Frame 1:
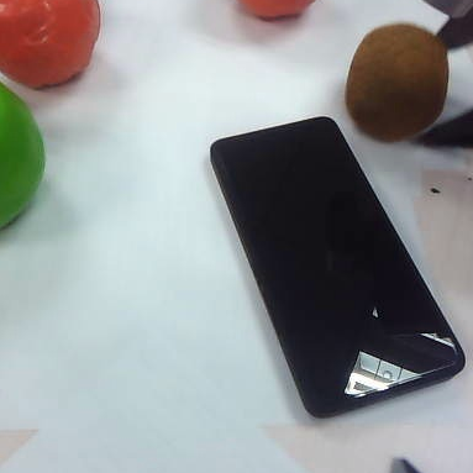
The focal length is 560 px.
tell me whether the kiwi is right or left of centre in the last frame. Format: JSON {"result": "right"}
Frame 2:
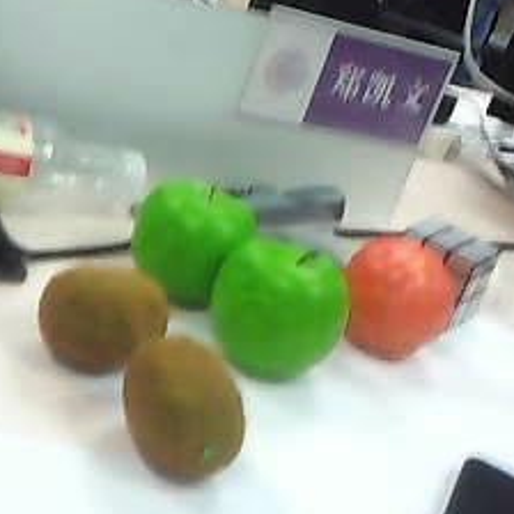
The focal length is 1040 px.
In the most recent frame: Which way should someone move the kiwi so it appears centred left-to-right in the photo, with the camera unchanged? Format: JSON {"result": "right"}
